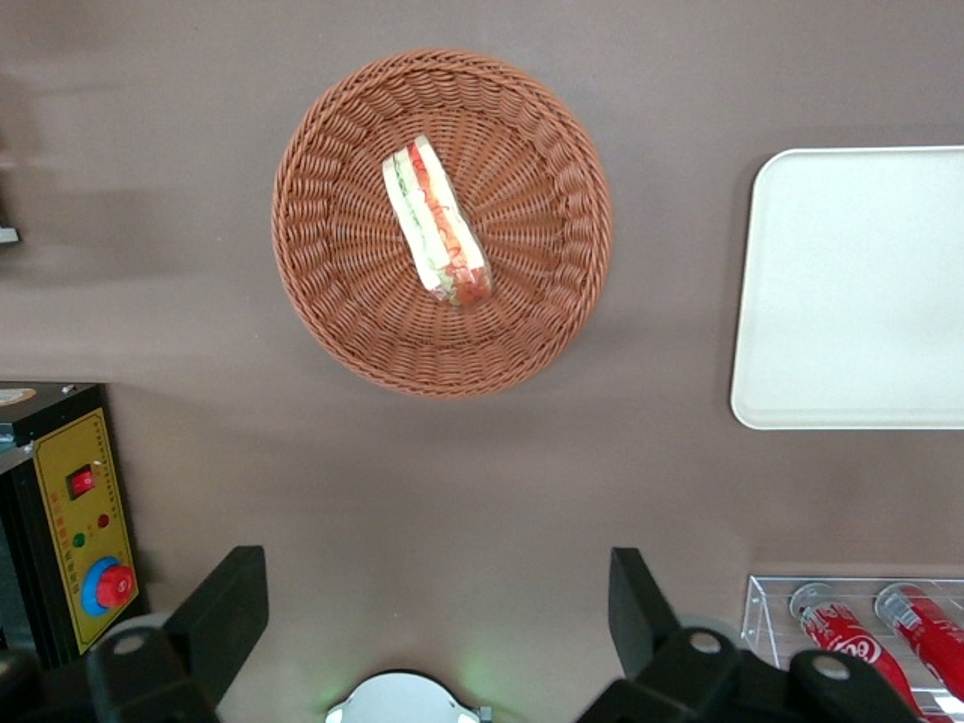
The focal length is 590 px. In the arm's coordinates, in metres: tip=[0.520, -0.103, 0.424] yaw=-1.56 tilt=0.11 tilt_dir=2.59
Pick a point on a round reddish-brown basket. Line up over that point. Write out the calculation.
Round reddish-brown basket: pixel (520, 158)
Spot straight below the gripper: (495, 314)
Gap right in the picture ≈ 0.024 m
Gap up in the picture ≈ 0.141 m
Picture right, in the arm's axes = (cos(yaw), sin(yaw)) = (cos(-1.56), sin(-1.56)) = (0.011, -1.000)
Picture up, in the arm's axes = (-sin(yaw), cos(yaw)) = (1.000, 0.011)
Move = gap right · picture right + gap up · picture up = 0.024 · (0.011, -1.000) + 0.141 · (1.000, 0.011) = (0.141, -0.022) m
Goal = tip + move = (0.520, -0.103) + (0.141, -0.022) = (0.661, -0.125) m
Length of the move = √(0.141² + (-0.022)²) = 0.143 m
Lined up before the move (within 0.02 m)? 0.143 ≥ 0.02, so no
